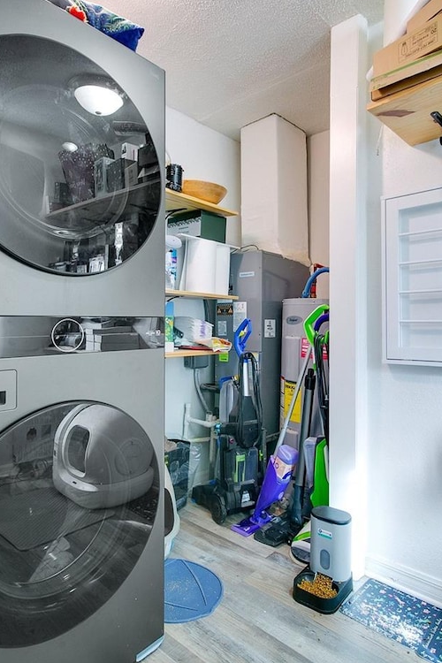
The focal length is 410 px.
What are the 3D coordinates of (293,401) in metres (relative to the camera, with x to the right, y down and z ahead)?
(0.42, 0.40, 2.38)

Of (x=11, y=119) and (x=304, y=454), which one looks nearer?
(x=11, y=119)

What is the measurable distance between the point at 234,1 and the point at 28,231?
1.47 metres

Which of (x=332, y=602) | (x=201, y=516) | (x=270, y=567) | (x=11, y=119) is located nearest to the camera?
(x=11, y=119)

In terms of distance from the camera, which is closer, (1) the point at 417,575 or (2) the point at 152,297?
(2) the point at 152,297

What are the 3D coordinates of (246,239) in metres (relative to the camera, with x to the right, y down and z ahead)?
(0.18, -0.67, 2.91)

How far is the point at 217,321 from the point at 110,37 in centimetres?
183

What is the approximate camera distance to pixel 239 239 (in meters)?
3.11

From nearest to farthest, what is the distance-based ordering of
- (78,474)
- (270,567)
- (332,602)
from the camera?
(78,474)
(332,602)
(270,567)

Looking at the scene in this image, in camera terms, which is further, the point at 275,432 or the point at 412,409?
the point at 275,432

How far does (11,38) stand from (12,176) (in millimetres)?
340

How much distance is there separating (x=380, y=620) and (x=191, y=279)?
1.79 metres

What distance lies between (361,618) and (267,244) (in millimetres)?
2080

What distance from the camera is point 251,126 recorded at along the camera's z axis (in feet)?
9.29

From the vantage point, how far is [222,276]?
2.54 m

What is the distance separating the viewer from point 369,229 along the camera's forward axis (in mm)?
1873

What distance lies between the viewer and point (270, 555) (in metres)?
2.02

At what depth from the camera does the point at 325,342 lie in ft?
7.28

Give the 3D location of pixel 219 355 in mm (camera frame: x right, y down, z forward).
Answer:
(-4, 159, 2811)

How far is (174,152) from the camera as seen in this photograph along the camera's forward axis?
2715 millimetres

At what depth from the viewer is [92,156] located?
1.18 m

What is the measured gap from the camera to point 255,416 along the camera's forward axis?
8.42 ft

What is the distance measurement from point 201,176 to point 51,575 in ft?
8.19
